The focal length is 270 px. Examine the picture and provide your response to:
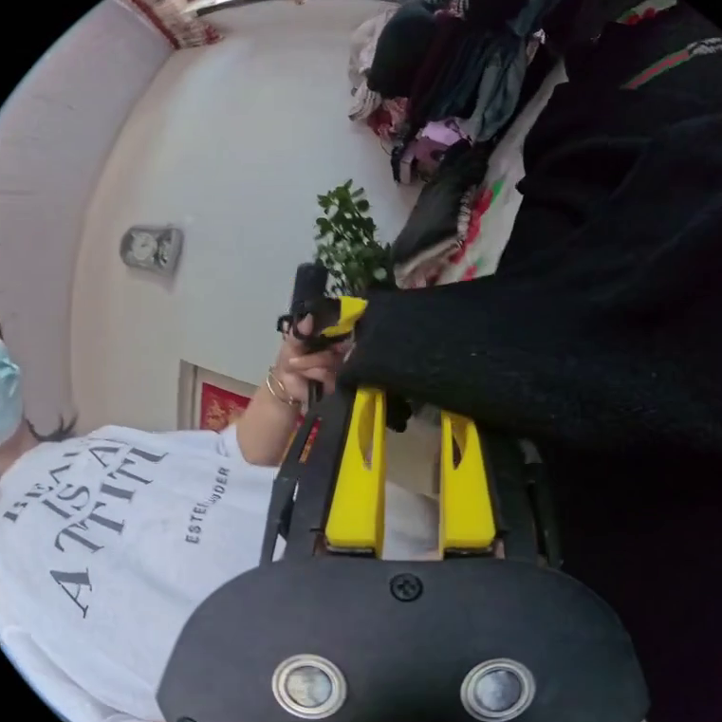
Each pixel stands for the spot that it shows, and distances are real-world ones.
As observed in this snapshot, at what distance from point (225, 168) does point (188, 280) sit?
29.72 inches

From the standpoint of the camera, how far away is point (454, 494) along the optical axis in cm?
6.4

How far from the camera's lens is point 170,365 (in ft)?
5.573

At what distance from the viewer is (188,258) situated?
4.954ft

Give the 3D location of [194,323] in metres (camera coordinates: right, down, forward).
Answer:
(-1.135, -0.267, 1.629)

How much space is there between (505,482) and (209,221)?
1953mm

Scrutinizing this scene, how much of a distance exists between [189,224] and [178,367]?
978 mm

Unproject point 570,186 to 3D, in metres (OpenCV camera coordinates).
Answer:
(0.235, -0.211, 0.212)

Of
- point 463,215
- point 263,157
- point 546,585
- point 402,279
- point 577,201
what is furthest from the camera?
point 263,157

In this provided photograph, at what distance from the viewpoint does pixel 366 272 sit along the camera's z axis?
894mm

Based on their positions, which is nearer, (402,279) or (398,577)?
(398,577)

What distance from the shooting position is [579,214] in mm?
200

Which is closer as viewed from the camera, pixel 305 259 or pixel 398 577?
pixel 398 577

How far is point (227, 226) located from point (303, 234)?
50.5 centimetres

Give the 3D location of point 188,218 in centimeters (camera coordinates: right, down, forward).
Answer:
(-115.0, -93.5, 143.2)

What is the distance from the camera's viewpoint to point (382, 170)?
135.6 centimetres

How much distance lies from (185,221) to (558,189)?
198.0 cm

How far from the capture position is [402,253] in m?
0.748

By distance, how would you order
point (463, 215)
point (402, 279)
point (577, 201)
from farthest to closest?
point (402, 279) > point (463, 215) > point (577, 201)

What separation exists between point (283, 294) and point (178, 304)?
2.505ft

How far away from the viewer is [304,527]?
61 mm

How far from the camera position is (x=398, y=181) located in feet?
4.419

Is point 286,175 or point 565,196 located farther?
point 286,175
